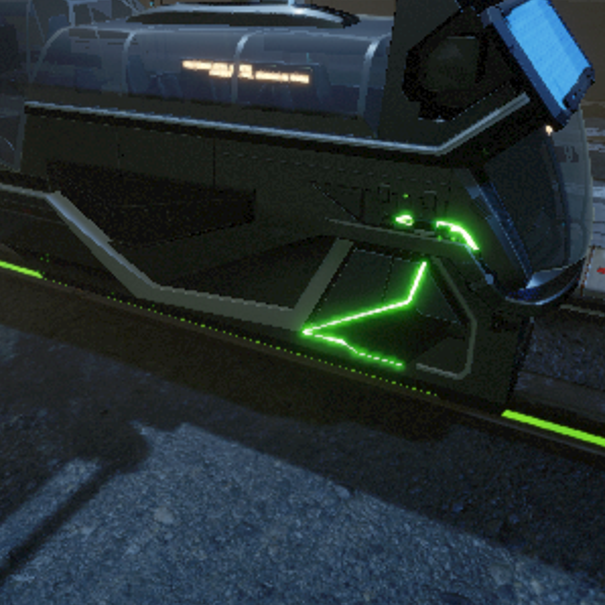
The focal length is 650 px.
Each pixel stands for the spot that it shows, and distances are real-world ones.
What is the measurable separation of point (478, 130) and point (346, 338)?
3.53 meters

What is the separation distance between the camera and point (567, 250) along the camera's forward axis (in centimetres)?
754

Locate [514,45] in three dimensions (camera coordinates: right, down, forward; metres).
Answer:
(1.96, -2.44, 6.33)

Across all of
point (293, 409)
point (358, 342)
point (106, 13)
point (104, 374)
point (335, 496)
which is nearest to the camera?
point (335, 496)

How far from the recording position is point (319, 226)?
804 centimetres

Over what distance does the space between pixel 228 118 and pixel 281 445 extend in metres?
4.58

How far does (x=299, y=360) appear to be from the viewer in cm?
1082

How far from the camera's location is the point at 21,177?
33.3 ft

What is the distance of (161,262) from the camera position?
966cm

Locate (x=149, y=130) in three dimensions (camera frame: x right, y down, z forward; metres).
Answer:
(-2.12, -2.35, 8.59)

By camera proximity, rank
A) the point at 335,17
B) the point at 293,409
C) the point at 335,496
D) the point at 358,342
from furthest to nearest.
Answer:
the point at 293,409
the point at 358,342
the point at 335,496
the point at 335,17

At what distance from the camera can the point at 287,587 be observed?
7.38 meters

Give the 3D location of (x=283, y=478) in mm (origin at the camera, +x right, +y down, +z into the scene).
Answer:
(-312, 2340, 8812)

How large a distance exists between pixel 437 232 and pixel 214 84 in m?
4.57

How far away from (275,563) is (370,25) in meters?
21.7

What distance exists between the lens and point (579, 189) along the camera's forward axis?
15.2 metres

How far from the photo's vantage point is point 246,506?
8.36m

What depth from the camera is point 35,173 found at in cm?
995

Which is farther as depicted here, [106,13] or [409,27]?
[106,13]

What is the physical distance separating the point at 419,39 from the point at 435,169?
4.45 feet

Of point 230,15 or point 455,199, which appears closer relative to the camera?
point 455,199

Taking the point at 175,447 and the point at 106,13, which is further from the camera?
the point at 106,13

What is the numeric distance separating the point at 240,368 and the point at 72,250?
3458 millimetres
